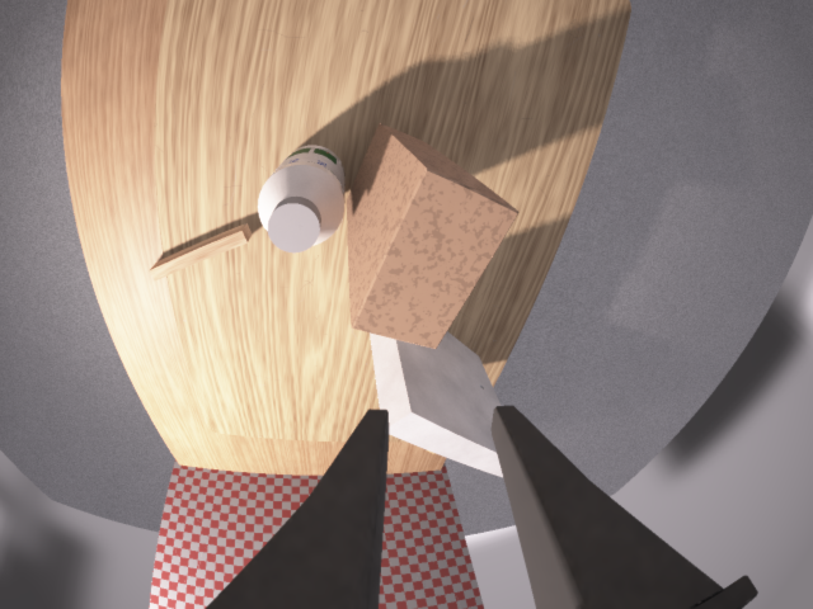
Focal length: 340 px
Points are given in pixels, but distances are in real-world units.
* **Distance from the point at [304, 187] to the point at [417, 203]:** 0.100 m
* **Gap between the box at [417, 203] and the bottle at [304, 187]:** 0.007 m
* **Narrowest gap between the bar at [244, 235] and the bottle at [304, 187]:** 0.046 m
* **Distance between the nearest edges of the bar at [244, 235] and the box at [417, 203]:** 0.095 m
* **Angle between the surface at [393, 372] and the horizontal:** 90 degrees
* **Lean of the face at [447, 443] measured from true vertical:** 90 degrees
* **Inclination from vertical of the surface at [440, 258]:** 90 degrees
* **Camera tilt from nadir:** 36 degrees
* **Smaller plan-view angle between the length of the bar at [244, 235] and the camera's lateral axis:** 13 degrees
